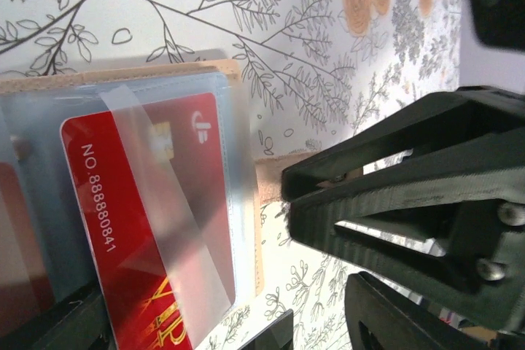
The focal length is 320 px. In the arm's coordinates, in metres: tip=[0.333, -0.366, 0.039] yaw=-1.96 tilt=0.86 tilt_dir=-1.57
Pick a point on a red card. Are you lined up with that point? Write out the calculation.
Red card: at (181, 138)
Where the gripper would land if it went straight down: (204, 273)
Error right in the picture ≈ -0.009 m
Error up in the picture ≈ 0.045 m
Picture right, in the arm's axes = (cos(yaw), sin(yaw)) = (cos(-1.96), sin(-1.96)) = (-0.379, -0.925)
Picture up, in the arm's axes = (-sin(yaw), cos(yaw)) = (0.925, -0.379)
Move = error right · picture right + error up · picture up = -0.009 · (-0.379, -0.925) + 0.045 · (0.925, -0.379) = (0.045, -0.009) m
New position = tip + move = (0.333, -0.366) + (0.045, -0.009) = (0.378, -0.375) m
Length of the move = √(0.045² + (-0.009)²) = 0.046 m
Lined up (within 0.02 m)? 0.046 ≥ 0.02, so no
